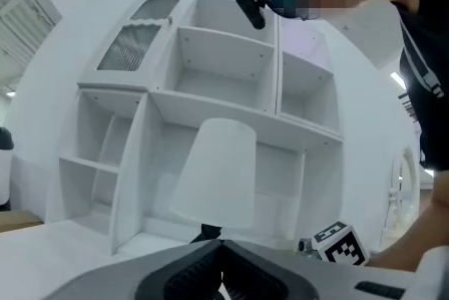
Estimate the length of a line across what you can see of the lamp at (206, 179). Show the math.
Actual size ≈ 11.9 cm
Edge pixels: (179, 179), (253, 181)
Size in the image = √((253 − 179)² + (181 − 179)²) = 74 px
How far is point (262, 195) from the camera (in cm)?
64.9
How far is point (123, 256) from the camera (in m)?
0.35
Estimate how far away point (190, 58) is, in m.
0.61
